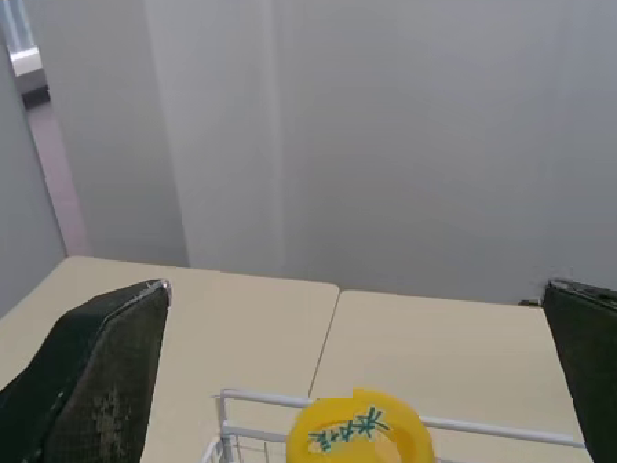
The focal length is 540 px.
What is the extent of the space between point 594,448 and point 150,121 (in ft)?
2.479

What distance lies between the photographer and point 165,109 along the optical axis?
75.7 centimetres

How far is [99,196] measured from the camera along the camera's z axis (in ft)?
2.749

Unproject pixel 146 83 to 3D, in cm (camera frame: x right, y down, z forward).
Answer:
(-22.0, -20.2, 74.2)

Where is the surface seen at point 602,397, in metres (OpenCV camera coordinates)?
(0.045, 0.025, 0.081)

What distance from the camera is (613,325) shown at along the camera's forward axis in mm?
78

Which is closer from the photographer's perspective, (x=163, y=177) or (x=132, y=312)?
(x=132, y=312)

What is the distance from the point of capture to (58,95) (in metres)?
0.782

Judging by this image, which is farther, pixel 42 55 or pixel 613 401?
pixel 42 55

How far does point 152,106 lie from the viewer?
0.755 meters

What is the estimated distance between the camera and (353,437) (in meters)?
0.099

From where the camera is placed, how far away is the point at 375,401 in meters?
0.108

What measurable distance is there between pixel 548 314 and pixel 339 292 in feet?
1.796

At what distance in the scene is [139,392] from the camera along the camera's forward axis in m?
0.082

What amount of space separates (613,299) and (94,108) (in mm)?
802

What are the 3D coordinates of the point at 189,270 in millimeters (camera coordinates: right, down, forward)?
(-155, 52, 707)

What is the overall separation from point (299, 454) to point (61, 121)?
0.816 metres

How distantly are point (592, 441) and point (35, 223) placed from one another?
0.820 metres

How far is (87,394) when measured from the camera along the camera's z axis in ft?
0.211

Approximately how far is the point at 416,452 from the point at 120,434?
0.053 meters

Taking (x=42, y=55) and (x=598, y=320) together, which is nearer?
(x=598, y=320)
